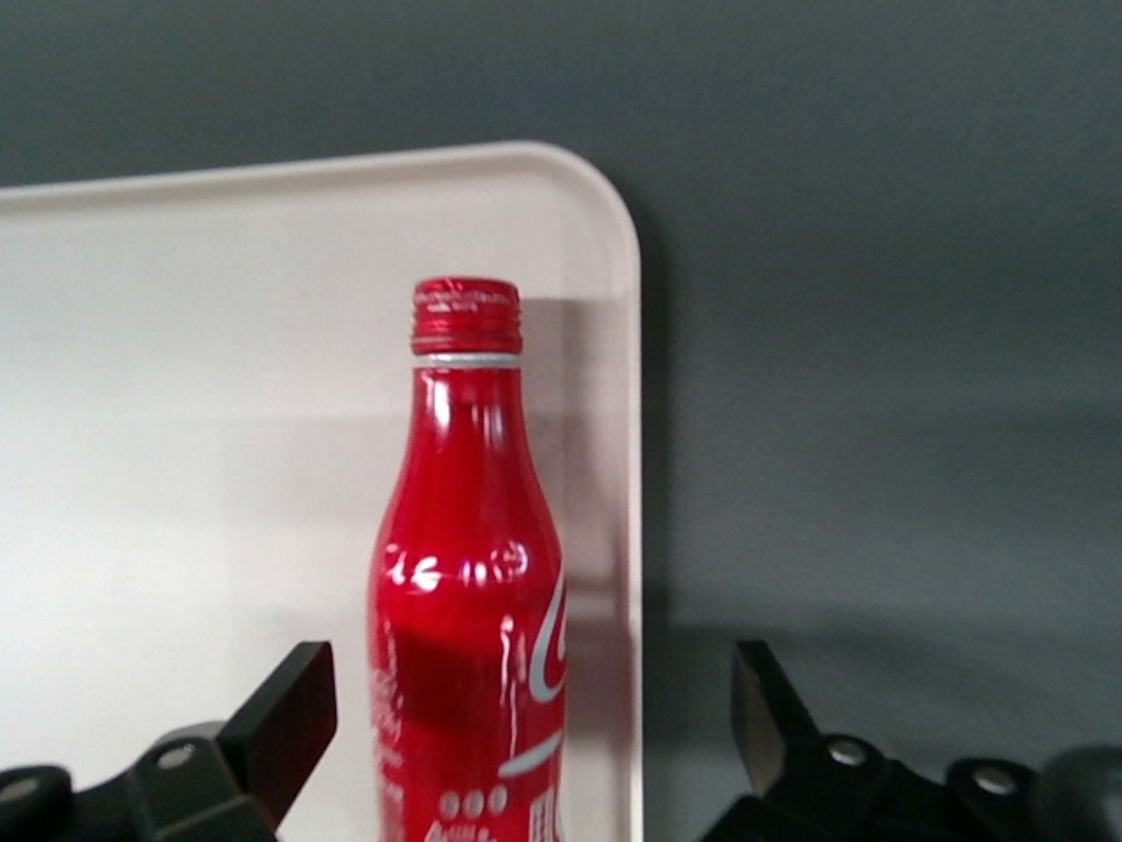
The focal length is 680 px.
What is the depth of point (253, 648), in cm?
22.9
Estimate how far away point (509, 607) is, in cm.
15.6
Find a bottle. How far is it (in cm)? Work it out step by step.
Location: (465, 597)
Opposite edges: (372, 559), (560, 559)
Apparent span = 560 - 372 = 188 px
Physical span: about 4.6 cm
Distance from the camera = focal length * physical span / apparent span = 680 * 4.6 / 188 = 16.6 cm
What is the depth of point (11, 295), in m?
0.241
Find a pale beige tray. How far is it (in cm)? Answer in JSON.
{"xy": [204, 325], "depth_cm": 22.5}
